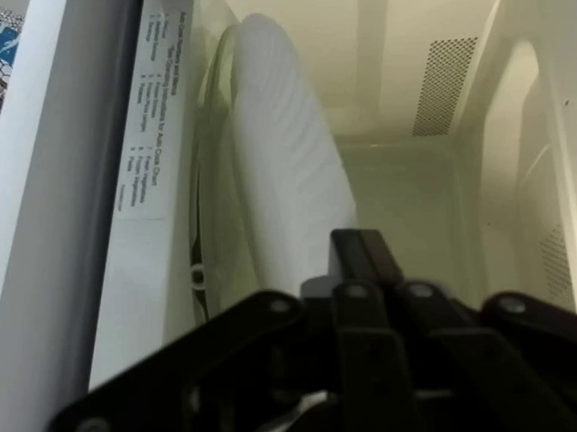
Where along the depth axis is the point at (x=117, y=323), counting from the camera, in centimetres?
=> 22.9 centimetres
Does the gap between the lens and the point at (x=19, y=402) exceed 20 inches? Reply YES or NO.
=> NO
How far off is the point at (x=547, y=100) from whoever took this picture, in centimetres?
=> 32.1 centimetres
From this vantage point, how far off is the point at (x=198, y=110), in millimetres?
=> 291 millimetres
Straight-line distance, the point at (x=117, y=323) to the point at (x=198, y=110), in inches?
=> 4.8 inches
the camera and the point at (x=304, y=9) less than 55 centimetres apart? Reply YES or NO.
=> YES
